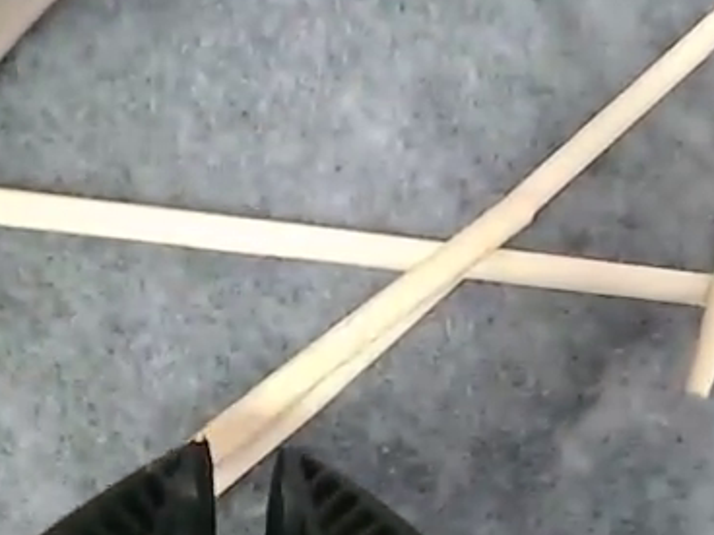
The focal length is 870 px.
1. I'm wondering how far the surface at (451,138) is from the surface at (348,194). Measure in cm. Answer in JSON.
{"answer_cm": 2.2}
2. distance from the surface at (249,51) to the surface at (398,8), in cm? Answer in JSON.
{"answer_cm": 2.9}
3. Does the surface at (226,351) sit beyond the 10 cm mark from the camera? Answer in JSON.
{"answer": true}
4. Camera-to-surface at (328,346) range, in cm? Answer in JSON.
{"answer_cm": 15.1}
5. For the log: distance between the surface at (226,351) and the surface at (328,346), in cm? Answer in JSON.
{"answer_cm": 1.8}
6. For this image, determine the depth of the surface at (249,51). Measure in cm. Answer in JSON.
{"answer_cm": 15.6}
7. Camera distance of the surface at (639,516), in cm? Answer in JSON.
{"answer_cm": 16.1}
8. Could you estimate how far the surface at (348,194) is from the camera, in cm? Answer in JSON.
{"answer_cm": 15.7}
